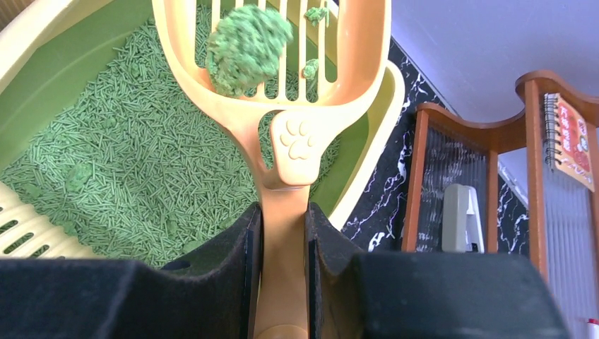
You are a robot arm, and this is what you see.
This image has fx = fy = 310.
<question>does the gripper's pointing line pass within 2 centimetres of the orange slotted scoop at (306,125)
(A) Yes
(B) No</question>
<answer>(B) No</answer>
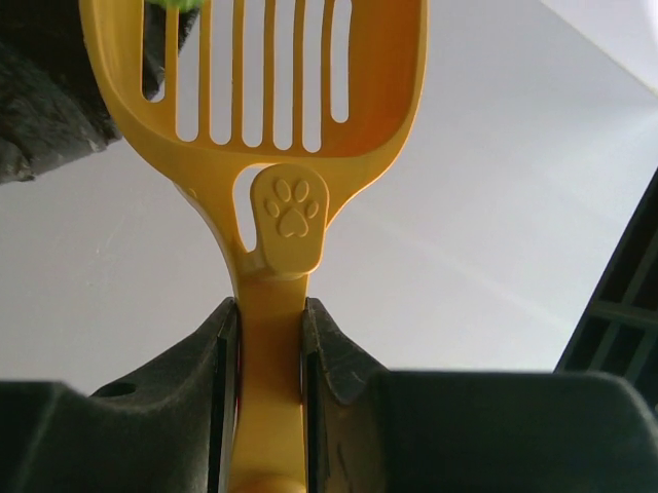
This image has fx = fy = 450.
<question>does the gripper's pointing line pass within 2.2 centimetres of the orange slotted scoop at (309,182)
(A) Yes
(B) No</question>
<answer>(B) No</answer>
